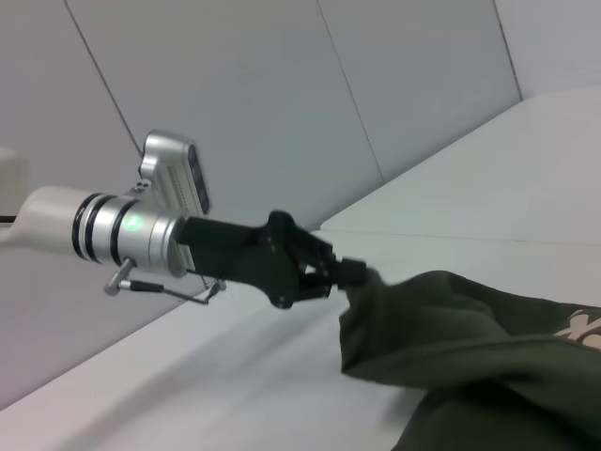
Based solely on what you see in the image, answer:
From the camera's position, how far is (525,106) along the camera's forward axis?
1.149m

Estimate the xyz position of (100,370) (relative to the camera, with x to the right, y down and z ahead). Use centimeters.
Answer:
(-26.4, 18.4, 73.6)

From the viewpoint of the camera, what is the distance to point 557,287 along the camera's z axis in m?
0.482

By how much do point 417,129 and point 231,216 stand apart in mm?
419

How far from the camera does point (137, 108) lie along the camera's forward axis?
81.8 centimetres

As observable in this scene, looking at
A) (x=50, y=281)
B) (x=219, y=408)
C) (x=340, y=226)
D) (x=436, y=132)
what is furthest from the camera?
(x=436, y=132)

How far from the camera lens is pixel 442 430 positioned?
0.344 metres

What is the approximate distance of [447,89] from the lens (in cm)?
111.7

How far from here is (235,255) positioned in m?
0.462

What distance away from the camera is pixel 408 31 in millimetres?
1059

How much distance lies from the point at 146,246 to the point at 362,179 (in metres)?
0.621

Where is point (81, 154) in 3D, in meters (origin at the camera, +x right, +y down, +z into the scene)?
(-0.307, -0.099, 0.782)

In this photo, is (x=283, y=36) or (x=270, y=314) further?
(x=283, y=36)

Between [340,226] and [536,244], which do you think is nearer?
[536,244]

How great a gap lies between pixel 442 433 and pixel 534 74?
991 millimetres

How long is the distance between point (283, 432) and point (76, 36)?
60.7 cm

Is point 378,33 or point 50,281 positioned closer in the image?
point 50,281

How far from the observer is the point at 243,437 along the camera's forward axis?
1.523 feet

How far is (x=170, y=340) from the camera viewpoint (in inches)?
29.00

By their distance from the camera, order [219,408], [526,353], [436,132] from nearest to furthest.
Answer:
1. [526,353]
2. [219,408]
3. [436,132]

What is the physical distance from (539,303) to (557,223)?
0.586ft

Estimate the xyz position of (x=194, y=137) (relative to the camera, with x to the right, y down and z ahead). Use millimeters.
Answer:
(-168, -135, 861)

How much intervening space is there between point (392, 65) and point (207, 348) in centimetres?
64.2
